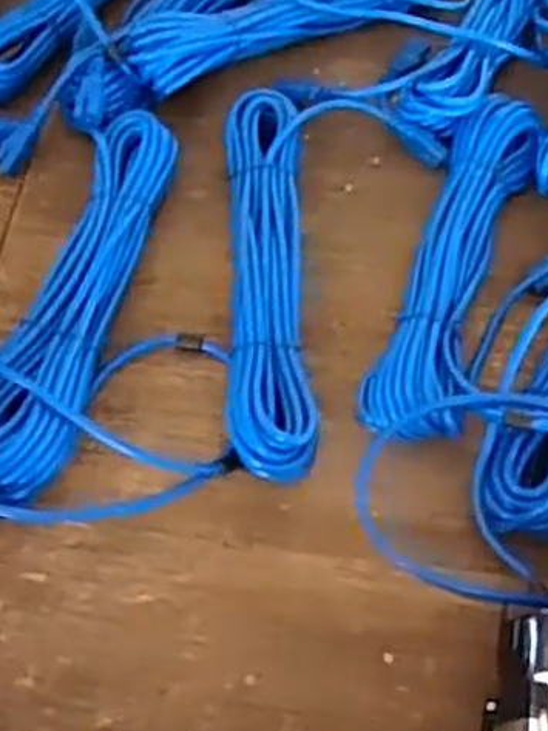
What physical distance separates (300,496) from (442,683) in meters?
0.15

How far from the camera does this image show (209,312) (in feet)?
2.55

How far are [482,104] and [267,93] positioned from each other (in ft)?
0.62

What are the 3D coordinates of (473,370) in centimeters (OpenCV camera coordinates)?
(15.4, 0.3, 75.9)

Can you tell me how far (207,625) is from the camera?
652 millimetres

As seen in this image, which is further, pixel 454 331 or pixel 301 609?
pixel 454 331

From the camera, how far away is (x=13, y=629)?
63.8 cm

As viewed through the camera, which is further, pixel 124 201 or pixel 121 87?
pixel 121 87

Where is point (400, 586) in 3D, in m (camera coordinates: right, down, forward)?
(0.084, 0.146, 0.661)

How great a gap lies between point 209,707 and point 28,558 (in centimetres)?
15.3

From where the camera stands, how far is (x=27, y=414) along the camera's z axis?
670 mm

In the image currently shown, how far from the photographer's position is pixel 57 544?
2.194 ft

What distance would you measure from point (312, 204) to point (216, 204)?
0.08 metres

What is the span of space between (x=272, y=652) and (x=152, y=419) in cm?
18.9

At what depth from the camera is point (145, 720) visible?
2.029 ft

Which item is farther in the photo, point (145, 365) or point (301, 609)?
point (145, 365)

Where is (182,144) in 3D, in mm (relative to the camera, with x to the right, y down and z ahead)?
(-82, -199, 866)

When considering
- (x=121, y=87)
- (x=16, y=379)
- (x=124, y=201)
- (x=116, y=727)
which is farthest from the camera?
(x=121, y=87)

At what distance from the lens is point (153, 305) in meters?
0.77

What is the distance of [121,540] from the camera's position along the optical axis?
674 mm

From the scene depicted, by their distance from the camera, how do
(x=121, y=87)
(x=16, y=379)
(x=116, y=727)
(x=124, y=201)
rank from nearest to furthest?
(x=116, y=727) → (x=16, y=379) → (x=124, y=201) → (x=121, y=87)

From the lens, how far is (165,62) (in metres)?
0.84

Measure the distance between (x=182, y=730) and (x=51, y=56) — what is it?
597 mm
